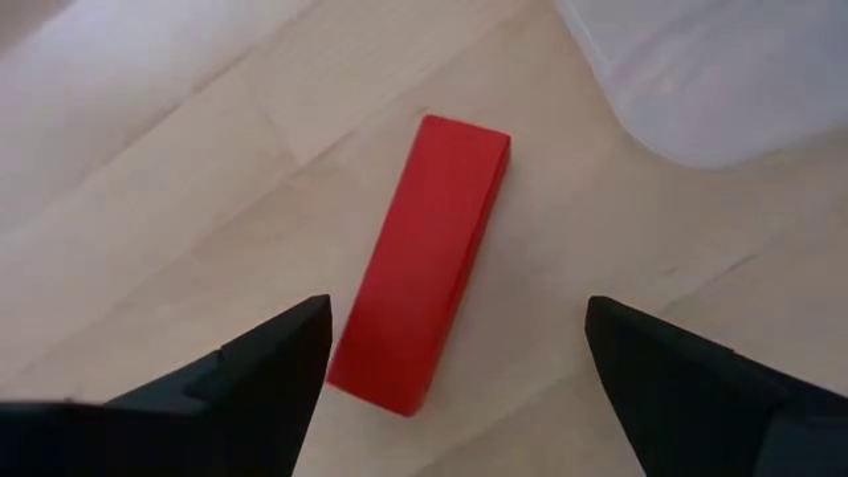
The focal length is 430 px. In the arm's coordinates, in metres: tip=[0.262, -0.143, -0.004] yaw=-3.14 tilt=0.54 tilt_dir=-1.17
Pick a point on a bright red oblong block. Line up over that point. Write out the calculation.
Bright red oblong block: pixel (423, 263)
Spot straight below the gripper: (468, 306)
Gap right in the picture ≈ -0.010 m
Gap up in the picture ≈ 0.011 m
Picture right, in the arm's axes = (cos(yaw), sin(yaw)) = (cos(-3.14), sin(-3.14)) = (-1.000, -0.002)
Picture up, in the arm's axes = (-sin(yaw), cos(yaw)) = (0.002, -1.000)
Move = gap right × picture right + gap up × picture up = -0.010 × (-1.000, -0.002) + 0.011 × (0.002, -1.000) = (0.010, -0.011) m
Target = tip + move = (0.262, -0.143) + (0.010, -0.011) = (0.272, -0.154) m
Distance to move = √(0.010² + (-0.011)²) = 0.015 m
Lined up to begin with (within 0.02 m)? 0.015 < 0.02, so yes
